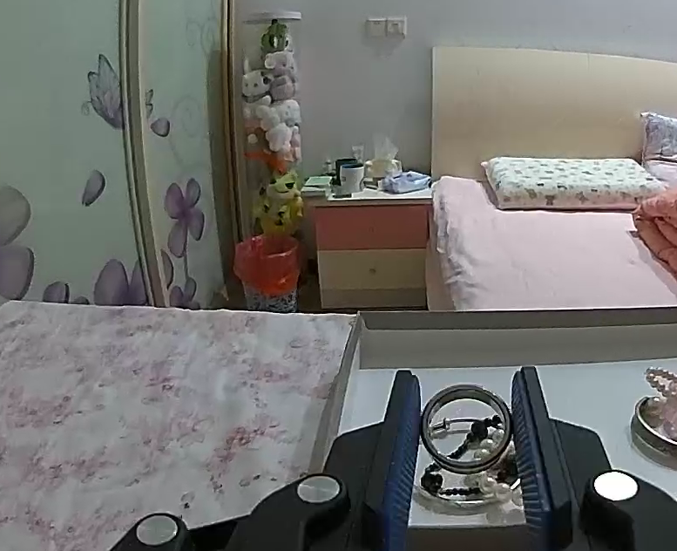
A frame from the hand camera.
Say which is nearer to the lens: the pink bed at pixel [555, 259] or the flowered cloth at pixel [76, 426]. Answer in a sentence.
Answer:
The flowered cloth is the nearer one.
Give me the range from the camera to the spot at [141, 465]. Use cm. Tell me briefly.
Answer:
Roughly 29.7 cm.
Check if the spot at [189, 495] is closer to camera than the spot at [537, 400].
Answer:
No.
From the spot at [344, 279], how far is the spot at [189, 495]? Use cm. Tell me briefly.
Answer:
Best guess: 187.9 cm.
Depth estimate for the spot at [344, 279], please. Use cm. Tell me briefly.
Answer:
214.7 cm.
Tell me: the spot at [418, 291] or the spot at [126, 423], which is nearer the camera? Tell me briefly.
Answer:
The spot at [126, 423], I think.
